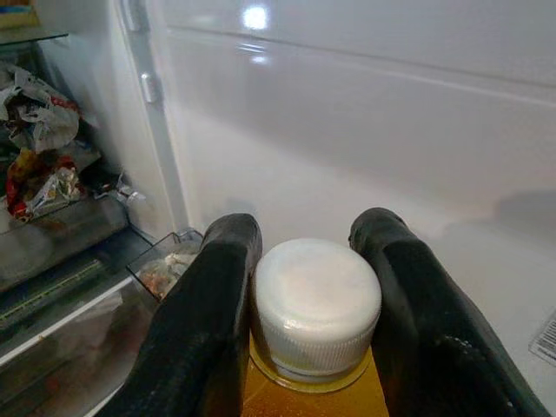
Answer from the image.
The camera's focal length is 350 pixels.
Which object lies further away from the lens, the point at (167, 298) or the point at (420, 98)? Use a full sentence.
As for the point at (167, 298) and the point at (420, 98), the farther away is the point at (420, 98).
From where the camera sits, does the white cap at (316, 306) lie nearer than the point at (24, 295)? Reply YES or NO.
YES
Length of the straight line joining the white cap at (316, 306) and the point at (288, 109)? Roughly is fine. Use a full sentence.
distance from the white cap at (316, 306) to the point at (288, 109) is roughly 0.26m
